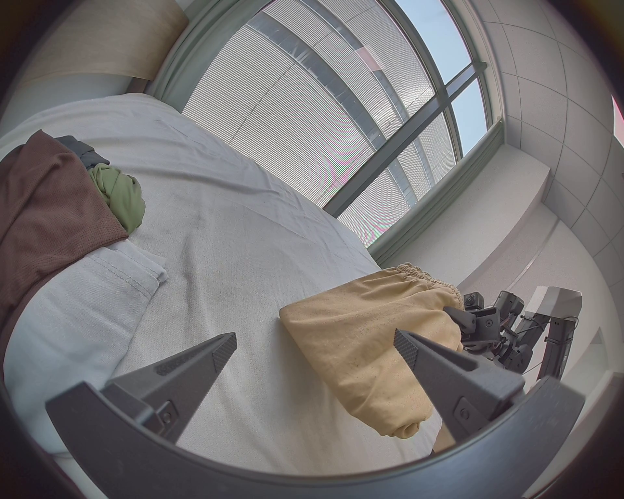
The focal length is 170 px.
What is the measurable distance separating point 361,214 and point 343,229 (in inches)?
15.75

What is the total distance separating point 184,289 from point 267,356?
5.78 inches

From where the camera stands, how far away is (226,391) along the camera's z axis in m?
0.141

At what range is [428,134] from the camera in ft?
4.018

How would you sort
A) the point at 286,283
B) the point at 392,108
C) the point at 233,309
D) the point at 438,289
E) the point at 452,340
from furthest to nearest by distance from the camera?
the point at 392,108
the point at 286,283
the point at 233,309
the point at 438,289
the point at 452,340

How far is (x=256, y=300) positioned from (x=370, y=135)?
147.9 cm

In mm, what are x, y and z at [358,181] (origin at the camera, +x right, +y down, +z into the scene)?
(406, -591, 1371)

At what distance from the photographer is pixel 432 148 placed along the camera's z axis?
4.380ft

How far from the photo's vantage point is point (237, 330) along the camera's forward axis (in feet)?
0.682

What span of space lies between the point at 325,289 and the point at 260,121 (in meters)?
1.075

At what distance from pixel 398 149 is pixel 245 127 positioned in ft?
3.906

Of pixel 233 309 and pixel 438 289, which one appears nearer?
pixel 438 289

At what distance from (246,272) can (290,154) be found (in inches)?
42.38

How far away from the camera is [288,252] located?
0.451 metres

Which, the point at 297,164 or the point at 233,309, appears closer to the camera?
the point at 233,309

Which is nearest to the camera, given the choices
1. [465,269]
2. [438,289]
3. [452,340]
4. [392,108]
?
[452,340]

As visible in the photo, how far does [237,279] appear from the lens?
27.1 cm

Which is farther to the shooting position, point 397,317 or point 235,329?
point 235,329

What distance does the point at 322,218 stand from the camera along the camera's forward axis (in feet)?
3.566

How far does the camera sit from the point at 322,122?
1.010m

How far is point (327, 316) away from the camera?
0.663 ft

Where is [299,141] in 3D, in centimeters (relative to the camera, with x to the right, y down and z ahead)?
(-8.6, -75.4, 105.3)

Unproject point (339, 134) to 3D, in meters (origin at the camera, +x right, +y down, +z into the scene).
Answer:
(0.206, -0.861, 1.107)
